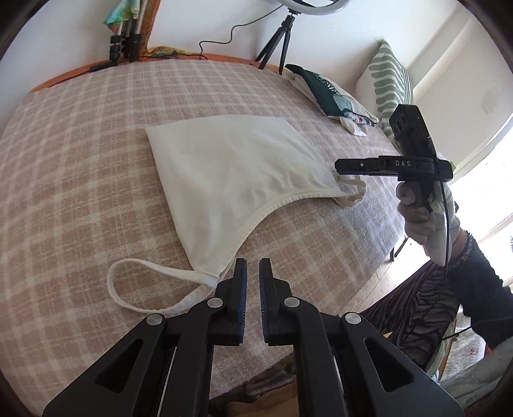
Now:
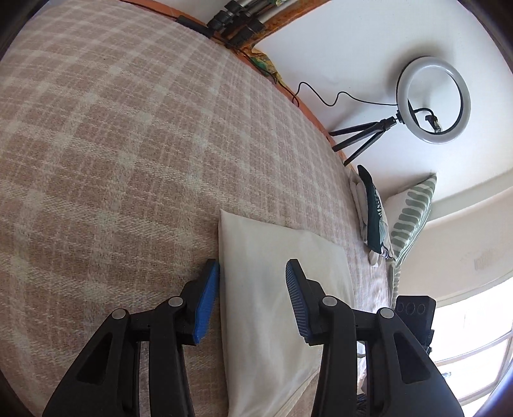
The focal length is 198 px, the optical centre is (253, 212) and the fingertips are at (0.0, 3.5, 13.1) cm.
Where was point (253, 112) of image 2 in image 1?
[161, 82]
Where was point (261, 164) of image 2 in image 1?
[174, 101]
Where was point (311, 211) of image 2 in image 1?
[232, 108]
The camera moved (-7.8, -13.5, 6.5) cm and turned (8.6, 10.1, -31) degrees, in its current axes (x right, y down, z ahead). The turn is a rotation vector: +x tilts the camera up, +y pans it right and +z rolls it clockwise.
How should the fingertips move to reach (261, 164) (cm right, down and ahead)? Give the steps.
In image 1: (174, 101)
Lens distortion: too large to triangulate
Estimated depth ≈ 19.7 cm
Right of the camera ≈ 0.9 cm
Down from the camera ≈ -4.9 cm
From the fingertips = (right, down, depth) - fingertips = (0.9, -4.9, 19.7) - (0.0, 3.5, 13.1) = (0.9, -8.4, 6.6) cm
Between the fingers? no
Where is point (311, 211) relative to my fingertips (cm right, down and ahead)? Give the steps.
In image 1: (232, 108)
Lens distortion: too large to triangulate
Estimated depth ≈ 24.8 cm
Right of the camera ≈ 7.5 cm
Down from the camera ≈ -0.1 cm
From the fingertips = (right, down, depth) - fingertips = (7.5, -0.1, 24.8) - (0.0, 3.5, 13.1) = (7.5, -3.6, 11.7) cm
Between the fingers? no
